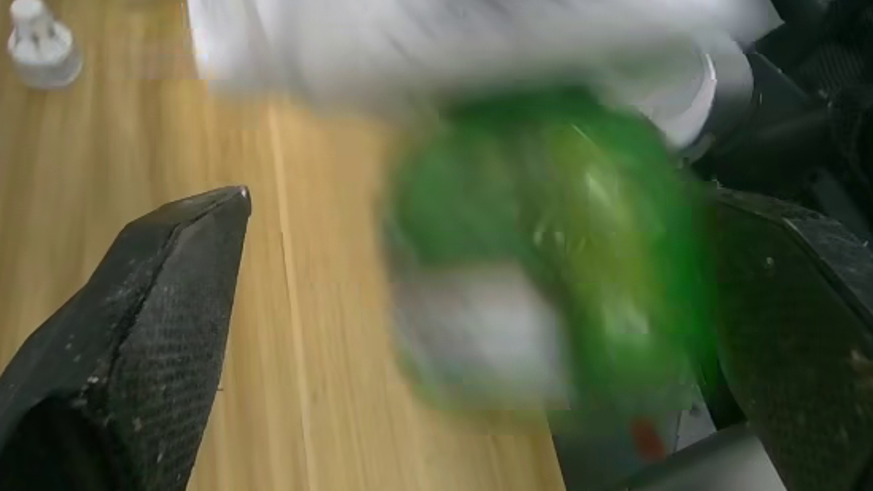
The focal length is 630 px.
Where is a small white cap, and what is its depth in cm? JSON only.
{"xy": [43, 43], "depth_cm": 27.4}
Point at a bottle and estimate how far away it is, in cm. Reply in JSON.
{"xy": [555, 251], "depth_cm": 8.2}
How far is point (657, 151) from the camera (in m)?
0.08
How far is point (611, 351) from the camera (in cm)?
8.0
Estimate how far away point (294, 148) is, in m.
0.30
